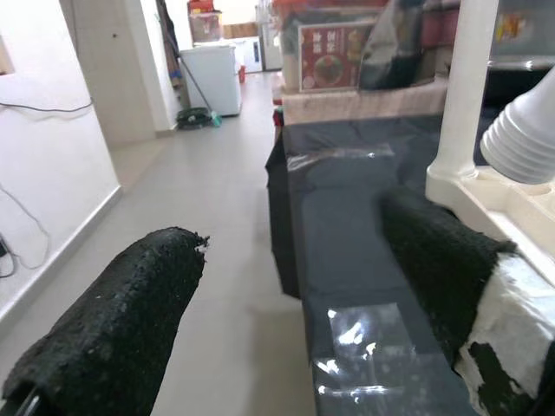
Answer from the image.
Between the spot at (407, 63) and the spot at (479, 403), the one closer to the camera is the spot at (479, 403).
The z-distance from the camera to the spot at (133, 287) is 7 cm.
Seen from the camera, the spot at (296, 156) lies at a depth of 62 cm.
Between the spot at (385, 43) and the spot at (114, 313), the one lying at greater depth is the spot at (385, 43).
